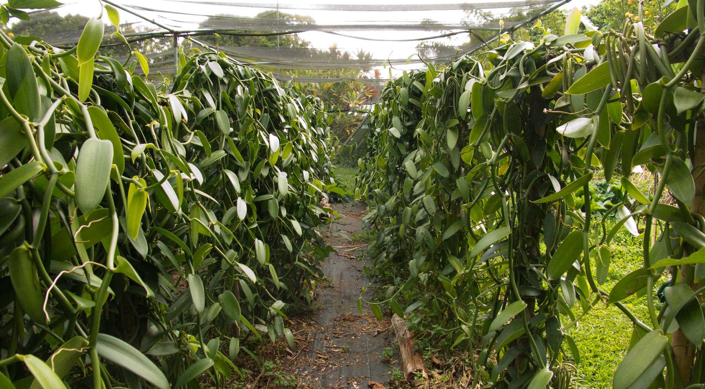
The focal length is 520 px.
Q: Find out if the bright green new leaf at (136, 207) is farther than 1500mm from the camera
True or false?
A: False.
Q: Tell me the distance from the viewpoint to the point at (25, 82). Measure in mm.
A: Roughly 992mm.
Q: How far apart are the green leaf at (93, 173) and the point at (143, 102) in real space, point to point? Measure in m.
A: Looks like 0.858m.
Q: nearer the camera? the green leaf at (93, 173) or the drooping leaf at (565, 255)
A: The green leaf is closer.
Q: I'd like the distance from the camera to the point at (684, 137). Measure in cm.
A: Roughly 111.6cm.
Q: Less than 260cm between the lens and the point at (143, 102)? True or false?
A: True.
